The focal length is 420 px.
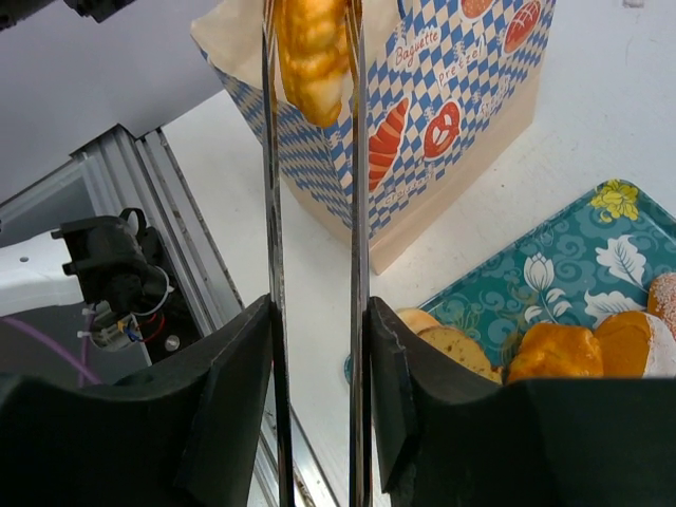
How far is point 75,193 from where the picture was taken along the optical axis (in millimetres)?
650

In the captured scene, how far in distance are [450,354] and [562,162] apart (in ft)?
0.930

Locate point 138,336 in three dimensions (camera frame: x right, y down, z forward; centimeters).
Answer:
(-25.3, 9.7, 52.1)

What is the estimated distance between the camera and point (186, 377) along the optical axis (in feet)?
0.248

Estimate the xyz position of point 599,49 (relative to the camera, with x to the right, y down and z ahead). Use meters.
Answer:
(0.340, -0.274, 0.532)

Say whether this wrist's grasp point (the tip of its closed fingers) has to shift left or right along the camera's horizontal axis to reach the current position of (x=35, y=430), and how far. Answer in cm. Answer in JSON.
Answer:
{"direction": "left", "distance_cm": 2.1}

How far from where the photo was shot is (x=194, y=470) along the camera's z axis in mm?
68

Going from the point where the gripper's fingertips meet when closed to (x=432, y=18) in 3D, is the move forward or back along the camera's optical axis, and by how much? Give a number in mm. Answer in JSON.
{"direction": "forward", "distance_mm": 126}

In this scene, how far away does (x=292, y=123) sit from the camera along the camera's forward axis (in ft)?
0.896

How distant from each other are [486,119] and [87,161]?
609 millimetres

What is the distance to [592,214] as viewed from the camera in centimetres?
45.6

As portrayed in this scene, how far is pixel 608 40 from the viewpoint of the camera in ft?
1.750

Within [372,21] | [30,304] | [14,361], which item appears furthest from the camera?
[14,361]

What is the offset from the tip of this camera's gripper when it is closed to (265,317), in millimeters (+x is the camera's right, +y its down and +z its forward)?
(-16, 1, -21)

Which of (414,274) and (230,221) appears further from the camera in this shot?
(230,221)

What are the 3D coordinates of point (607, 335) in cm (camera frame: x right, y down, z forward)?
(24.2, 6.8, 36.8)

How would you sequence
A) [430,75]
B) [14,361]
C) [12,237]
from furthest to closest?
[12,237] > [14,361] > [430,75]

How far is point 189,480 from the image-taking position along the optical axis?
0.224 ft

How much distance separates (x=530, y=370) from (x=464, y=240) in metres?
0.167

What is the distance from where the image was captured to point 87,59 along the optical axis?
1.855ft

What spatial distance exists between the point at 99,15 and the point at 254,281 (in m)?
0.315

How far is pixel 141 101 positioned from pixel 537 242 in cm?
61.5

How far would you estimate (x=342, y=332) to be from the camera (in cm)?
47.4

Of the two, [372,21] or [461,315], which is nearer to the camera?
[372,21]

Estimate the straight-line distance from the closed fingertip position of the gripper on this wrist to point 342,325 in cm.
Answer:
33.3

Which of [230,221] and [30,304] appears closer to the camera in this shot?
[30,304]

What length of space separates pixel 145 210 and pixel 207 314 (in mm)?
199
